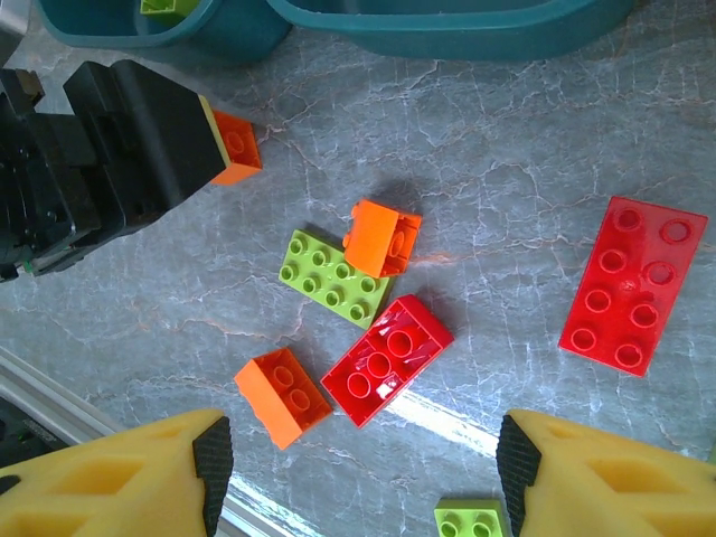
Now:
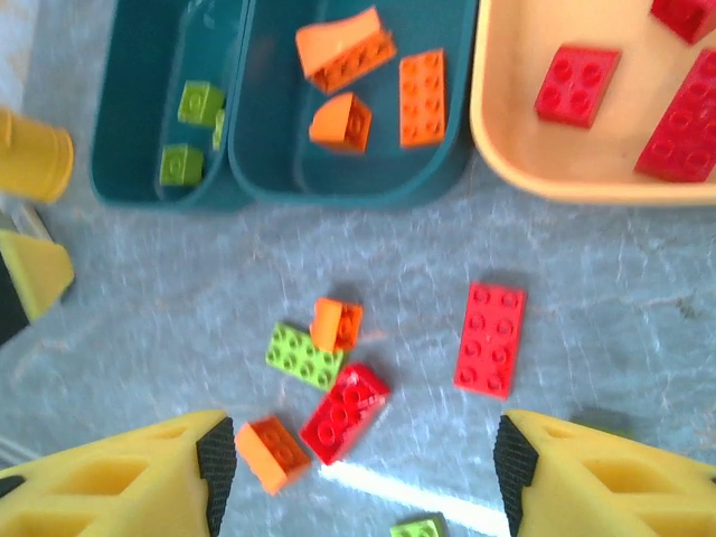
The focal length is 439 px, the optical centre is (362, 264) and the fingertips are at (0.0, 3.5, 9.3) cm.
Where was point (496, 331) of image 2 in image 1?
[645, 278]
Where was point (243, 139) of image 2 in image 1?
out of view
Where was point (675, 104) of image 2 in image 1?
out of view
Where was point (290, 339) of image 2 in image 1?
[314, 253]
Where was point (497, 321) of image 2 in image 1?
[649, 263]
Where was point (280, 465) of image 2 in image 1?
[292, 414]
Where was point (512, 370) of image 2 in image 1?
[659, 338]
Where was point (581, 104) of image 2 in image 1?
out of view
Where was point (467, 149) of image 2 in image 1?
out of view
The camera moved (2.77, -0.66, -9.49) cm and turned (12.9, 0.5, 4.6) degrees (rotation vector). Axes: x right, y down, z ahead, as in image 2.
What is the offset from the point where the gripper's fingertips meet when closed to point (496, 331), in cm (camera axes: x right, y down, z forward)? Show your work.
Match in image 1: (645, 278)
Lens distortion: small
Corrected for the turn = (645, 278) rotated by (-12.9, -0.5, -4.6) degrees = (651, 355)
Disparity in x = 651 - 496 = 155 px
Pixels from centre = 651 - 362 = 289 px
Depth = (focal length * move right - pixels from centre * move ahead) / disparity = (439 * 2.77 - 289 * (-9.49)) / 155 = (1216.03 - (-2742.61)) / 155 = 3958.64 / 155 = 25.5 cm
Right of the camera = (x - centre x) * depth / focal length = (496 - 362) * 25.5 / 439 = 7.8 cm
Down from the camera = (y - centre y) * depth / focal length = (331 - 264) * 25.5 / 439 = 3.9 cm
From the fingertips = (right, down, depth) - fingertips = (7.8, 3.9, 25.5) - (0.0, 3.5, 9.3) = (7.8, 0.4, 16.2) cm
Between the fingers? no
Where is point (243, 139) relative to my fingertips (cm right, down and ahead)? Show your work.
Match in image 1: out of view, so can't triangulate
Depth by eye ≈ 30.5 cm
Right of the camera = (x - centre x) * depth / focal length = (243 - 362) * 30.5 / 439 = -8.3 cm
Down from the camera = (y - centre y) * depth / focal length = (139 - 264) * 30.5 / 439 = -8.7 cm
From the fingertips = (right, down, depth) - fingertips = (-8.3, -8.7, 30.5) - (0.0, 3.5, 9.3) = (-8.3, -12.2, 21.2) cm
Between the fingers? no
